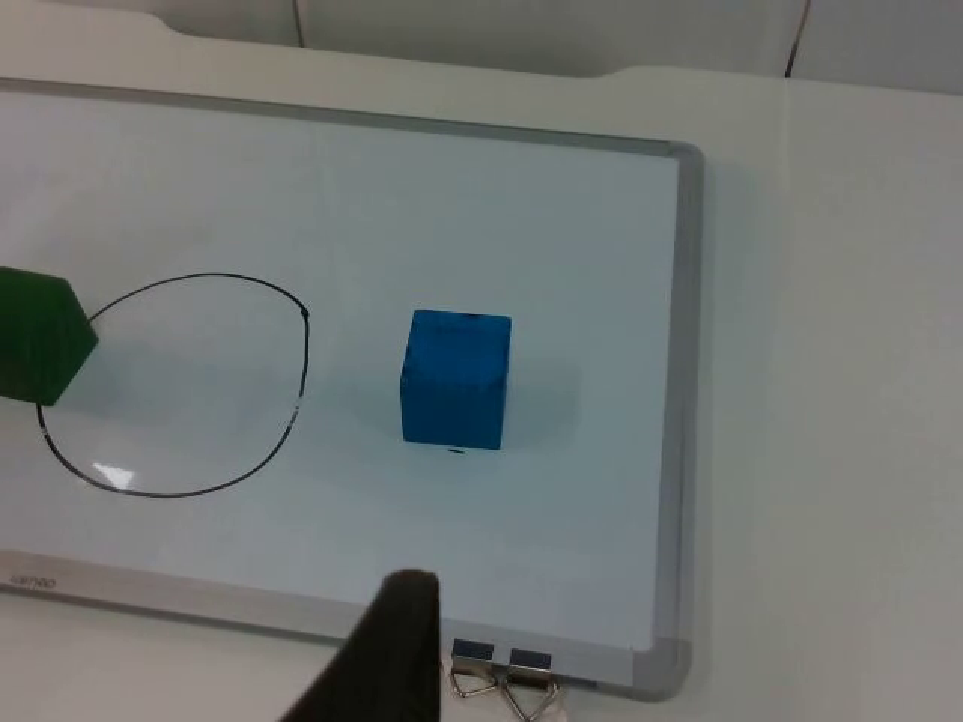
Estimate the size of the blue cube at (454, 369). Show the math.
True size ≈ 6.8 cm
Edge pixels: (448, 446), (459, 313)
Size in the image = √((459 - 448)² + (446 - 313)²) = 133 px
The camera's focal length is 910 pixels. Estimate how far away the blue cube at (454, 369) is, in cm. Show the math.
Depth = focal length × true size / size in the image = 910 × 6.8 / 133 = 46.5 cm
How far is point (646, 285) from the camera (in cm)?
54.4
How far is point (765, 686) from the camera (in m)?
0.392
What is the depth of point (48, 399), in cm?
48.4
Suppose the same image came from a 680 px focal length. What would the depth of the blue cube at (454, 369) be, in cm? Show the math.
Depth = focal length × true size / size in the image = 680 × 6.8 / 133 = 34.8 cm
